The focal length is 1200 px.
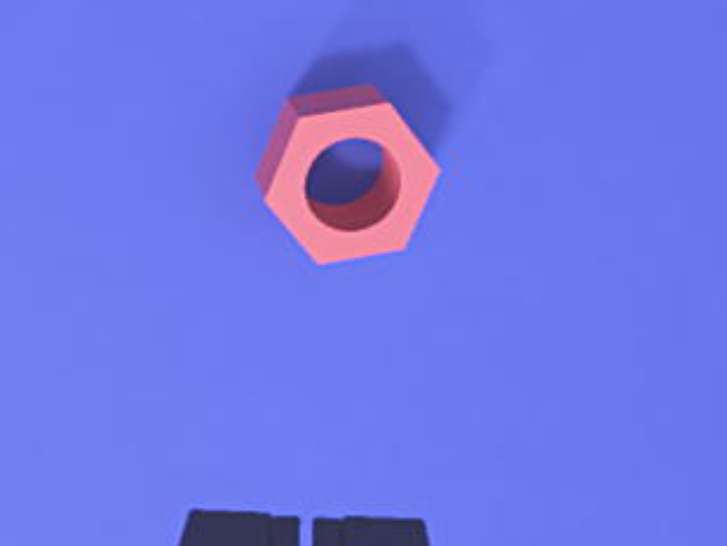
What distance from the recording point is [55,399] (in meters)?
0.216

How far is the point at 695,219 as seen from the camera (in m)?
0.230

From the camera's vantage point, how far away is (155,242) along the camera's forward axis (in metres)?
0.209

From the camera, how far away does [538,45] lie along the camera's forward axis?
0.210 m

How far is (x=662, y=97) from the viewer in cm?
21.8

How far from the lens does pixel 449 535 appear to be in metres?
0.246

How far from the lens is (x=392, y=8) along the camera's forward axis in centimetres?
20.2

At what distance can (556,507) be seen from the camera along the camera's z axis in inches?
9.78

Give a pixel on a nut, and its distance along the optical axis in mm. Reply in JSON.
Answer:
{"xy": [376, 207], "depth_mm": 206}
